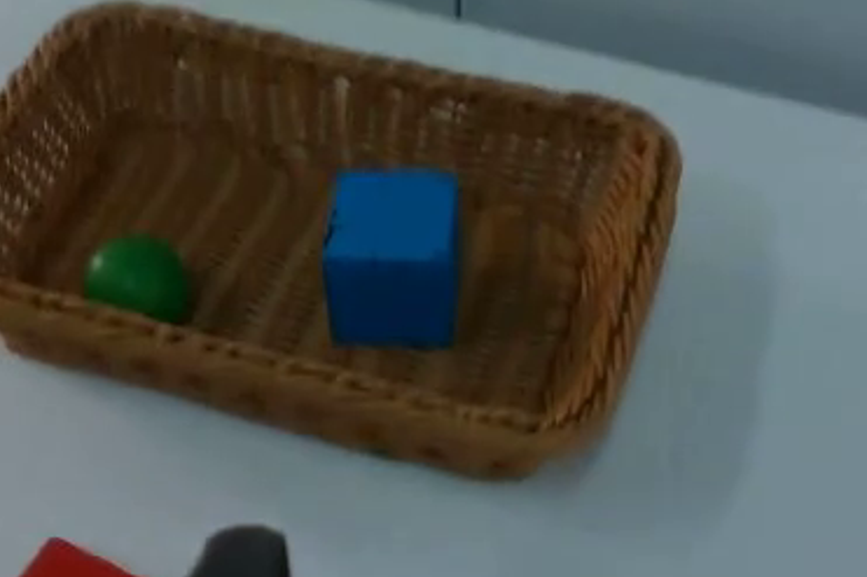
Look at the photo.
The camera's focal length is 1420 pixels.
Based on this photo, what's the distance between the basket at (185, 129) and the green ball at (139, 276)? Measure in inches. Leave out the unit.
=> 5.0
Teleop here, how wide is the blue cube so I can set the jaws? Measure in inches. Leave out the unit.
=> 2.0
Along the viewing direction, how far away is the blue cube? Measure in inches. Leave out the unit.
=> 21.6
